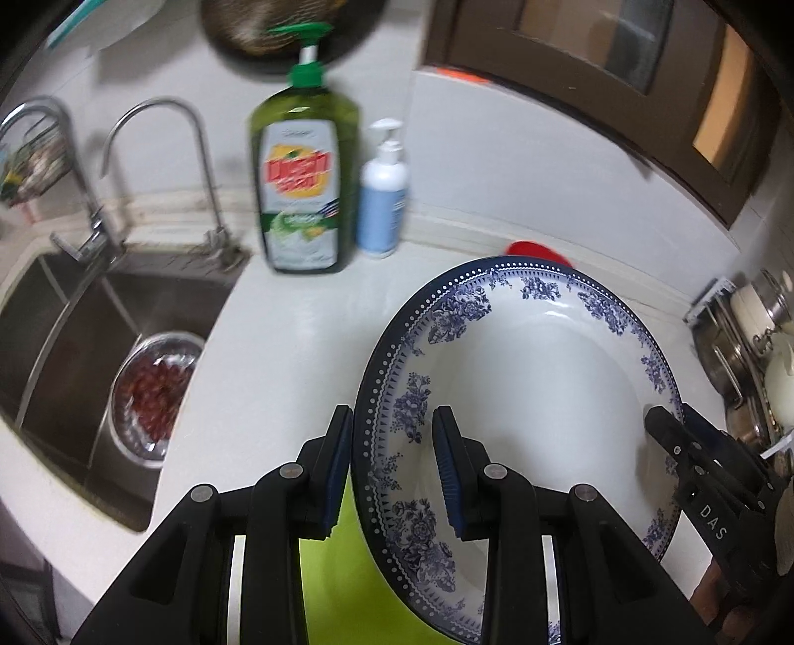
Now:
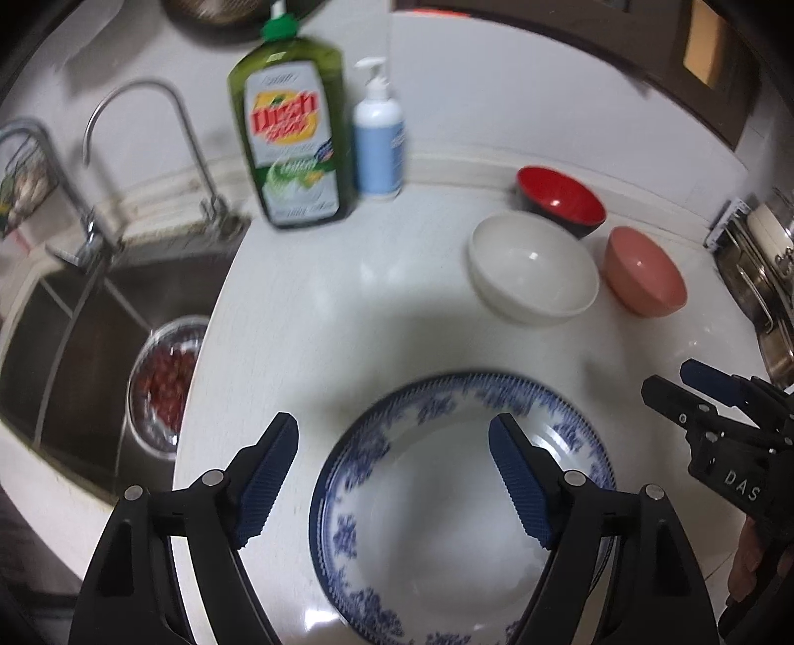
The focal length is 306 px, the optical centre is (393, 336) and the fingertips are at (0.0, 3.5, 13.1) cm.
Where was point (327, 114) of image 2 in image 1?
[337, 176]
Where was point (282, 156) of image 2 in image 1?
[289, 207]
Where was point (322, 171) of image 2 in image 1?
[324, 227]
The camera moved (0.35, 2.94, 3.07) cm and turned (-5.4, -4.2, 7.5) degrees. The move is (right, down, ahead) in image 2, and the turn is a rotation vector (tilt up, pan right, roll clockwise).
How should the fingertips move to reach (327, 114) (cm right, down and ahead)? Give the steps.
In image 1: (337, 176)
Lens distortion: too large to triangulate
Depth ~ 21.7 cm
Right of the camera ~ -5.9 cm
Down from the camera ~ -20.0 cm
From the fingertips = (right, down, depth) - fingertips = (-5.9, -20.0, 21.7) - (0.0, 3.5, 13.1) = (-5.9, -23.5, 8.6) cm
Would closing now pinch that exact spot? no
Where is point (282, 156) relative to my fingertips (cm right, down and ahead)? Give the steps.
In image 1: (289, 207)
Lens distortion: too large to triangulate
Depth ~ 23.8 cm
Right of the camera ~ -10.6 cm
Down from the camera ~ -17.1 cm
From the fingertips = (right, down, depth) - fingertips = (-10.6, -17.1, 23.8) - (0.0, 3.5, 13.1) = (-10.6, -20.6, 10.7) cm
Would closing now pinch that exact spot? no
